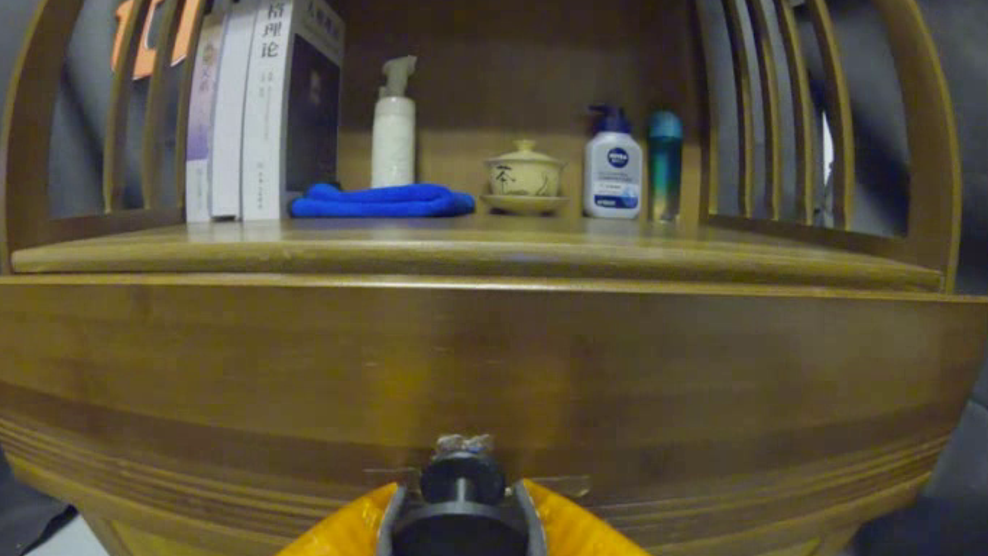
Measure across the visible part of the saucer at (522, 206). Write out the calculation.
Physical size ≈ 7.1 cm
Opposite edges: (485, 204), (560, 205)
Apparent size = √((560 − 485)² + (205 − 204)²) = 75 px
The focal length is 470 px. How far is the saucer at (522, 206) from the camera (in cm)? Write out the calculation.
Distance from the camera = focal length × physical size / apparent size = 470 × 7.1 / 75 = 44.5 cm
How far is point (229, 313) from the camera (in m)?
0.144
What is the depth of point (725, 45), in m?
0.369
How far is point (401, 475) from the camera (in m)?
0.151
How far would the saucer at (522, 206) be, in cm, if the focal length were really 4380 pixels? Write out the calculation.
Distance from the camera = focal length × physical size / apparent size = 4380 × 7.1 / 75 = 414.6 cm
